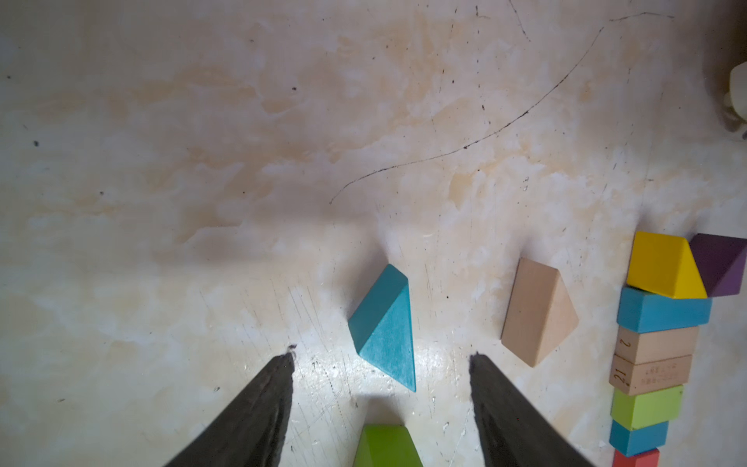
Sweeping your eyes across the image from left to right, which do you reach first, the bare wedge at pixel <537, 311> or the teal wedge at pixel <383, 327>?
The teal wedge.

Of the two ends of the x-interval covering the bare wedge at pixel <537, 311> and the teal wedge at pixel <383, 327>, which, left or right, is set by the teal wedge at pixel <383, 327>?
Left.

